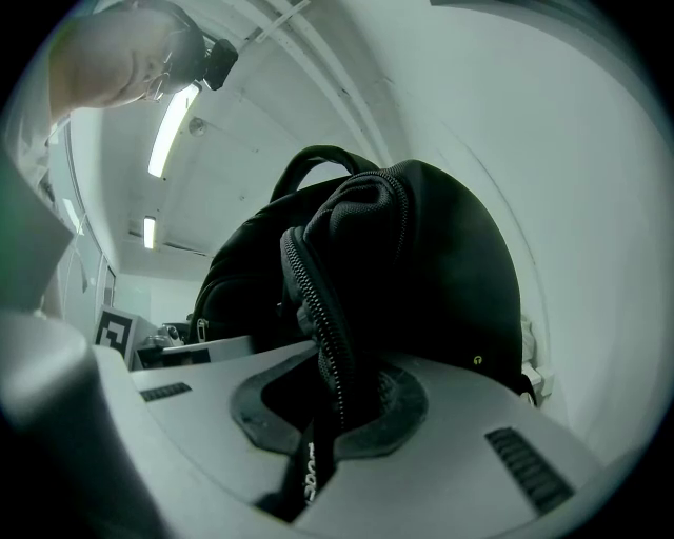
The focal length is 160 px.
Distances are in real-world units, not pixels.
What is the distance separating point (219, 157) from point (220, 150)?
12.1 cm

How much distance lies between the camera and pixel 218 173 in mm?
1855

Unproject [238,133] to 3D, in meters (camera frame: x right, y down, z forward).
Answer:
(-1.231, -1.658, 1.435)

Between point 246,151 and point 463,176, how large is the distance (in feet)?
7.966

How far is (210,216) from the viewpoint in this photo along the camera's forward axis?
8.488ft

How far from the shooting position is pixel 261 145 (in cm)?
170.3

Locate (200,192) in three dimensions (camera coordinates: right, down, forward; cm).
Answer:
(-228.8, -124.4, 202.5)

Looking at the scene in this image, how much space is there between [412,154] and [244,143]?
83.56 inches

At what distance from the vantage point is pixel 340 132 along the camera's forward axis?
1747 mm

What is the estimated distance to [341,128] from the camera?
169.8 centimetres

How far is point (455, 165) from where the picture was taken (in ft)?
2.268

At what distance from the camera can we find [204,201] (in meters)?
2.236

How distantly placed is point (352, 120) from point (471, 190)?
1243 mm

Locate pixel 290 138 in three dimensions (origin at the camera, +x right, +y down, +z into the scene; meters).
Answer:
(-0.623, -1.682, 1.710)

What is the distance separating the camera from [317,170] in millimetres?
2333

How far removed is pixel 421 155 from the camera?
1249 millimetres

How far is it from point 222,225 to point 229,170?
146.8cm
